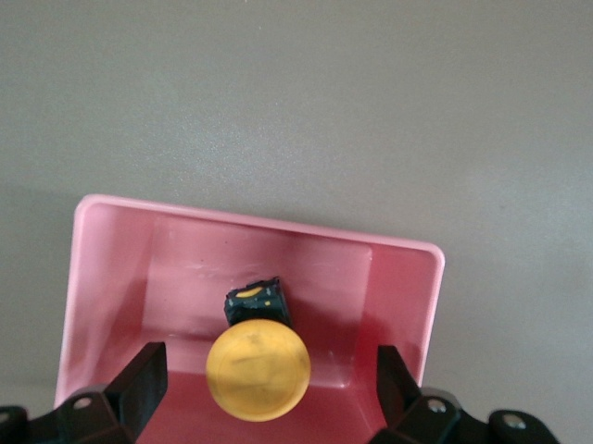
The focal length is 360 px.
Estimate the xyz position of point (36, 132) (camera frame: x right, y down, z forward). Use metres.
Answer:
(-0.143, -0.050, 0.194)

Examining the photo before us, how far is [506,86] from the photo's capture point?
21.7 centimetres

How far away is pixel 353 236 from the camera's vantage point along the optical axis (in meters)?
0.15

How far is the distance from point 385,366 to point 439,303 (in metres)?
0.11

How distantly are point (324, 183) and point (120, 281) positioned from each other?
0.391 ft

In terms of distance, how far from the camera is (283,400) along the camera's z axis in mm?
132

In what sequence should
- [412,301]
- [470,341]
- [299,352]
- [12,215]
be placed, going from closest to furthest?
[299,352] < [412,301] < [12,215] < [470,341]

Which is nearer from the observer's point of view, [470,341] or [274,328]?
[274,328]

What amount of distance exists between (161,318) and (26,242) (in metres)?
0.09

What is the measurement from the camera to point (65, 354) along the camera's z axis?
133mm

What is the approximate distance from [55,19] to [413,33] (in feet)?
0.65

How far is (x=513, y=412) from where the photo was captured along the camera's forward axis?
0.10 meters

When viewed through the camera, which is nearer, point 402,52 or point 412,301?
point 412,301

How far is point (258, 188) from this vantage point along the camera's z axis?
0.680 feet

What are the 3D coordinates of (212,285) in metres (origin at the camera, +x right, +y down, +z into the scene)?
(-0.050, 0.036, 0.208)

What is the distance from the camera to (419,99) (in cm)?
21.2

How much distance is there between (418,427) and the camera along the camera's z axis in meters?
0.09

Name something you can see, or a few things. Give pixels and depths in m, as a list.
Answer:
- pink tray (111, 277): 0.157 m
- yellow button (258, 369): 0.131 m
